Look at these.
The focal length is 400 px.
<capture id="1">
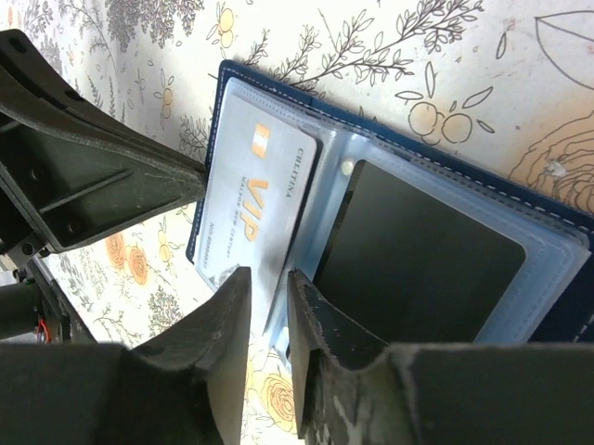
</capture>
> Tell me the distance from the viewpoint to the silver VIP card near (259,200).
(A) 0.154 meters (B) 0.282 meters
A
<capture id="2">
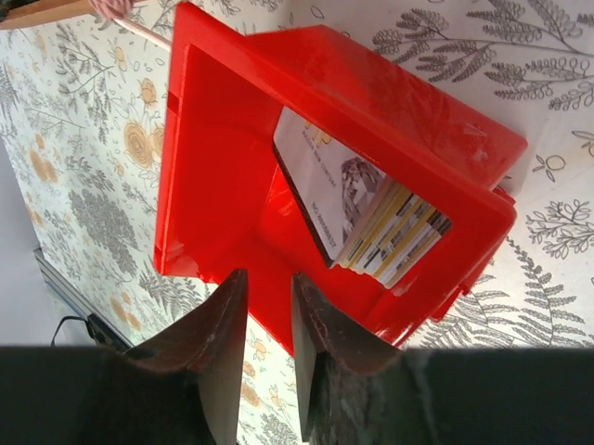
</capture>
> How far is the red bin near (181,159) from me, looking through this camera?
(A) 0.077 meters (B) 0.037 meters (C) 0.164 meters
C
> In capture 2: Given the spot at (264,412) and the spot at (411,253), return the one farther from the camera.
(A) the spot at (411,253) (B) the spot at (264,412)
B
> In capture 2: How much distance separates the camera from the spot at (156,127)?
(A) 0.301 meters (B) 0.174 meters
A
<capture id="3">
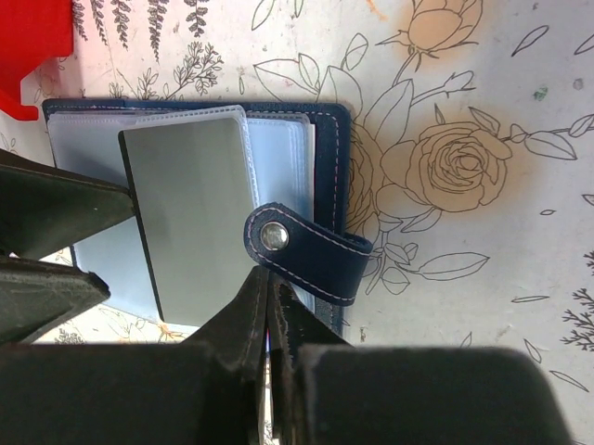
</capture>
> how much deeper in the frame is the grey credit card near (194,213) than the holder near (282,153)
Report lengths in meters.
0.022 meters
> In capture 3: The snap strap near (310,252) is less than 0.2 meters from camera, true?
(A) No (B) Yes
B
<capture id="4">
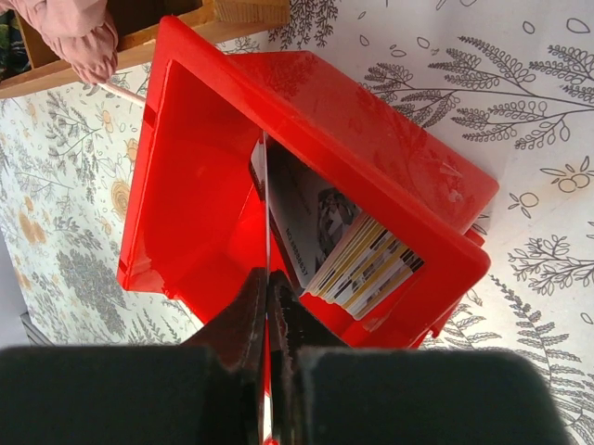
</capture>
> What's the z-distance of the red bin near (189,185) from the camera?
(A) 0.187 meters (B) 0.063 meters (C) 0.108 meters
A
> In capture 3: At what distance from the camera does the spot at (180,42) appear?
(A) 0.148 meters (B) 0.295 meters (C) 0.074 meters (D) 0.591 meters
A
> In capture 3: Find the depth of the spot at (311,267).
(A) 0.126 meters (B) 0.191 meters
A
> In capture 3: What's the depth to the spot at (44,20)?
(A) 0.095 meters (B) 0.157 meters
B
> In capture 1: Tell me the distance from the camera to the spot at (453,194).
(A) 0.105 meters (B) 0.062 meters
A
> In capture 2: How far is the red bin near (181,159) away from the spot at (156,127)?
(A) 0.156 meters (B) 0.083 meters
A
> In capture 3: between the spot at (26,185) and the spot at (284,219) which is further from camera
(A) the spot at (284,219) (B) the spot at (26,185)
B
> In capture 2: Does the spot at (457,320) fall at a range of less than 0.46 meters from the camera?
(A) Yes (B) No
A
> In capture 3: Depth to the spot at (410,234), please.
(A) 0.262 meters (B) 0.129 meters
B
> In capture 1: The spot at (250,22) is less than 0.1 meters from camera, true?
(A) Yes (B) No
B
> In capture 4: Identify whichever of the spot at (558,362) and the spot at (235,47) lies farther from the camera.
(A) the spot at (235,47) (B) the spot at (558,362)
A
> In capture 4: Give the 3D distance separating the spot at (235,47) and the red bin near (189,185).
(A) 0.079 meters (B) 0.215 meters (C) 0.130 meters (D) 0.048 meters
A
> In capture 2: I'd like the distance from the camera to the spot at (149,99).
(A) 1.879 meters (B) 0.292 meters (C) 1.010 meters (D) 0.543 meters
B
